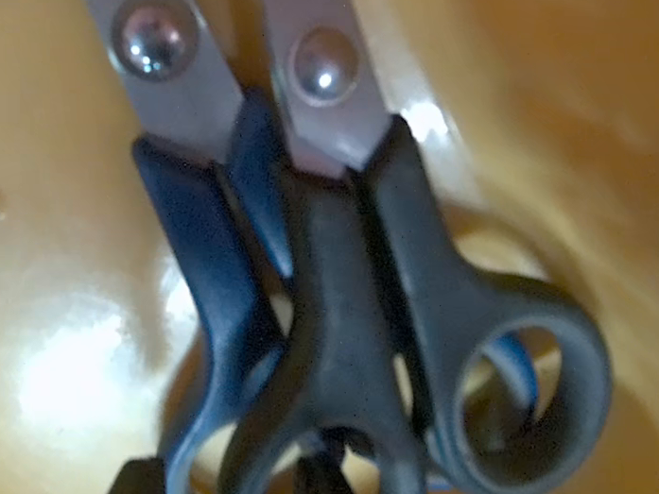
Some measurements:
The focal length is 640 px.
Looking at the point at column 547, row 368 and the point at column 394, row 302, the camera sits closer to the point at column 394, row 302.
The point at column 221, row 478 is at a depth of ninety-nine millimetres.
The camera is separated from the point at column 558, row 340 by one hundred eleven millimetres.
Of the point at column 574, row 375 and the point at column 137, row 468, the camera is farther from the point at column 574, row 375.
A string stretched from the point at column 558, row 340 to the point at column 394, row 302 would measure thirty millimetres.
